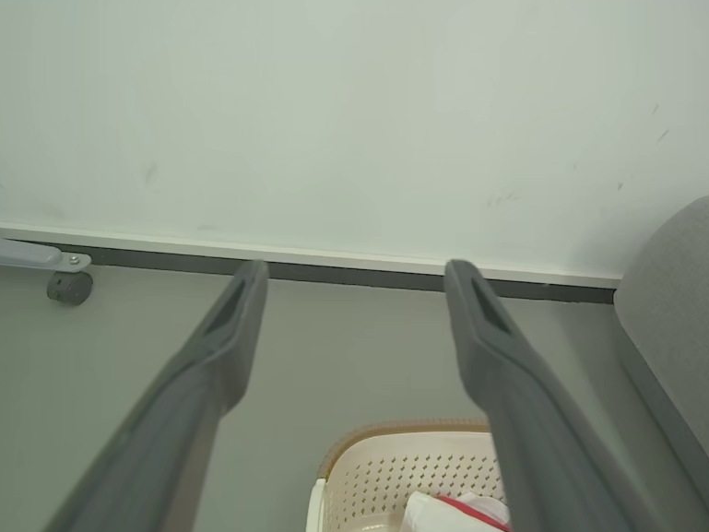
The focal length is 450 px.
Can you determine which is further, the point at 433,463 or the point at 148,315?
the point at 148,315

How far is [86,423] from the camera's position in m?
0.561

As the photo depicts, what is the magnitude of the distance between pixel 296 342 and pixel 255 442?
7.13 inches

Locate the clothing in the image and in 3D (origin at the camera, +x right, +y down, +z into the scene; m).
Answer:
(454, 531), at (0.103, 0.272, 0.454)

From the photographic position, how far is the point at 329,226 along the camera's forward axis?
29.90 inches

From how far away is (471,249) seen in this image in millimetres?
790

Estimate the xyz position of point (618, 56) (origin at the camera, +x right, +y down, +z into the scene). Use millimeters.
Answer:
(369, -293, 608)

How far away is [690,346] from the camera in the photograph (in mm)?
551

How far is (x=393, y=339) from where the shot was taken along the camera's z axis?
0.749m

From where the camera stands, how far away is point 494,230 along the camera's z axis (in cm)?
77.3

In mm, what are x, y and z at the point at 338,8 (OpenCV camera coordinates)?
(-19, -332, 568)

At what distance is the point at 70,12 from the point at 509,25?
575mm

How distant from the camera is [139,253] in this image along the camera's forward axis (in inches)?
30.61

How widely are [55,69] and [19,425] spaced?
474 millimetres

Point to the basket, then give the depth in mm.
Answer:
(398, 479), 491 mm

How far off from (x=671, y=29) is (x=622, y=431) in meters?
0.572

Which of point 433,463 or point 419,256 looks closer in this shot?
point 433,463

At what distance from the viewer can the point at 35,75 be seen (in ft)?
1.967
